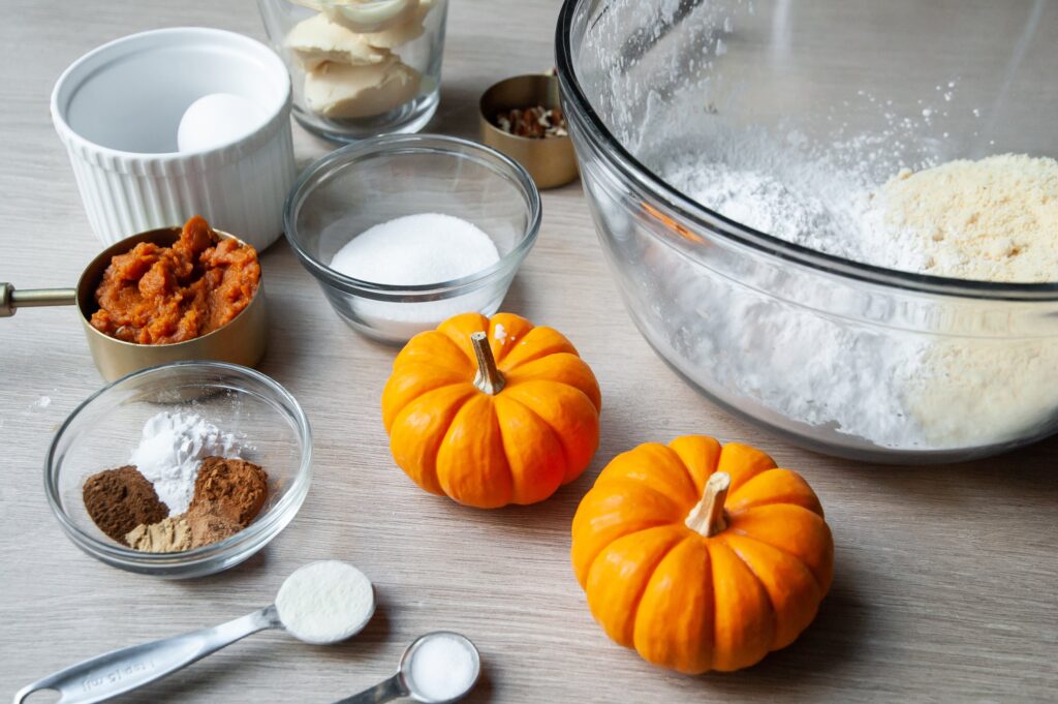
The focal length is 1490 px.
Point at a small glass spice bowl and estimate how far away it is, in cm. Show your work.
Location: (218, 405)
Edge pixels: (44, 478), (311, 433)
Size in pixels = sqrt((311 - 44)^2 + (478 - 433)^2) = 271 px
Physical size: about 9.2 cm
Depth = focal length * physical size / size in pixels = 1490 * 9.2 / 271 = 50.6 cm
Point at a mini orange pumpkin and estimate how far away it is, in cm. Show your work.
Location: (702, 554)
Edge pixels: (572, 530), (831, 577)
Size in pixels = sqrt((831 - 572)^2 + (577 - 530)^2) = 263 px
Physical size: about 7.7 cm
Depth = focal length * physical size / size in pixels = 1490 * 7.7 / 263 = 43.6 cm
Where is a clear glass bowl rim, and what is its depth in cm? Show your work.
Location: (208, 551)
Edge pixels: (57, 517), (311, 451)
Size in pixels = sqrt((311 - 57)^2 + (517 - 451)^2) = 262 px
Physical size: about 8.2 cm
Depth = focal length * physical size / size in pixels = 1490 * 8.2 / 262 = 46.6 cm
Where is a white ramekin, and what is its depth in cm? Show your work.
Location: (145, 125)
Edge pixels: (52, 99), (296, 167)
Size in pixels = sqrt((296 - 52)^2 + (167 - 99)^2) = 253 px
Physical size: about 9.9 cm
Depth = focal length * physical size / size in pixels = 1490 * 9.9 / 253 = 58.3 cm
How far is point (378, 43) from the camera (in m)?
0.60
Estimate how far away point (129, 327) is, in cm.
51.9
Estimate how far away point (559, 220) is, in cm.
61.9
